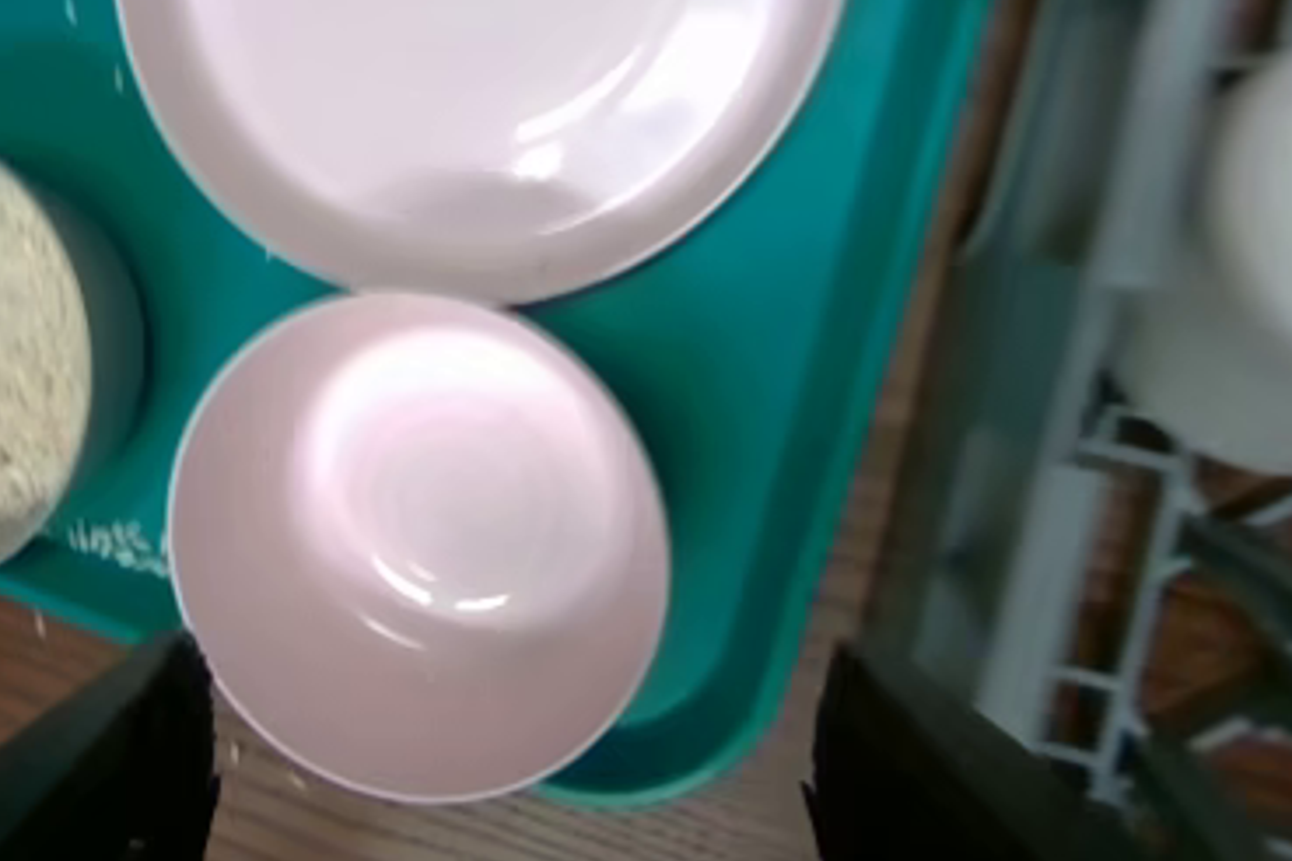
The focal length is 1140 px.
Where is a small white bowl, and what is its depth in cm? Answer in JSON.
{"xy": [414, 495], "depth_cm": 30.5}
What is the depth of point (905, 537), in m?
0.268
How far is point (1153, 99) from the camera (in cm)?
17.6
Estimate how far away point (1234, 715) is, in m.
0.256
